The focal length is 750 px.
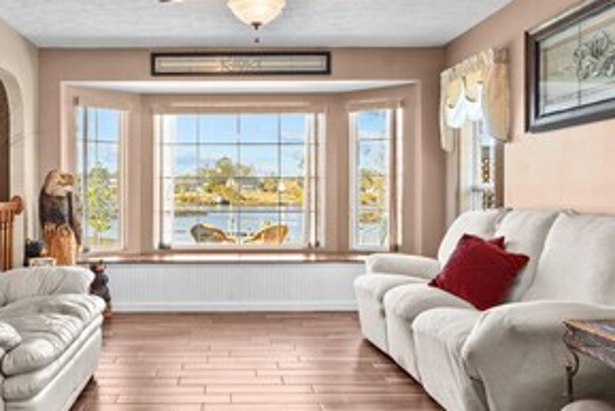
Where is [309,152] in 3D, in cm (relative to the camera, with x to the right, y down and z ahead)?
(0, -55, 781)

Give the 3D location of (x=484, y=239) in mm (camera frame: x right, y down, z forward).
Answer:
(1116, 216, 4988)

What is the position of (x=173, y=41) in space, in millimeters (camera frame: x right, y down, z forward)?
(-1183, -1437, 6499)

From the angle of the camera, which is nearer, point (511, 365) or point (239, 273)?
point (511, 365)

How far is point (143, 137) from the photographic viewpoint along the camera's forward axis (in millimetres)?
7610

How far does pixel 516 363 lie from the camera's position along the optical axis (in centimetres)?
345

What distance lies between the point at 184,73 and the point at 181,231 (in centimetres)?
178

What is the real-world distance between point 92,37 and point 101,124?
1200mm

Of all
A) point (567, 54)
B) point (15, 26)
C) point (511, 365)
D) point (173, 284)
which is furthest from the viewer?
point (173, 284)

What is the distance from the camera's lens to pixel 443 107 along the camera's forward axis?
6.76 meters

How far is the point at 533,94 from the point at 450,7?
933mm

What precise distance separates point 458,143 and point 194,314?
2.85m

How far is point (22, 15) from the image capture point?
18.0ft

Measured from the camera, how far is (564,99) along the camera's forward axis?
15.5 ft

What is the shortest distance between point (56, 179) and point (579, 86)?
162 inches

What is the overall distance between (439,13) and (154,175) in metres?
3.33

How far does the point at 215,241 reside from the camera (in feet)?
25.6

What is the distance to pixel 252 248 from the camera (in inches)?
307

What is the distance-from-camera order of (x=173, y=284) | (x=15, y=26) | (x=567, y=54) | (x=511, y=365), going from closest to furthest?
(x=511, y=365) → (x=567, y=54) → (x=15, y=26) → (x=173, y=284)

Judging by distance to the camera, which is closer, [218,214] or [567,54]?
[567,54]

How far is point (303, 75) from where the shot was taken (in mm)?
6870

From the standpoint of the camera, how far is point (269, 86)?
718cm

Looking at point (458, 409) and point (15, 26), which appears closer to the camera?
point (458, 409)
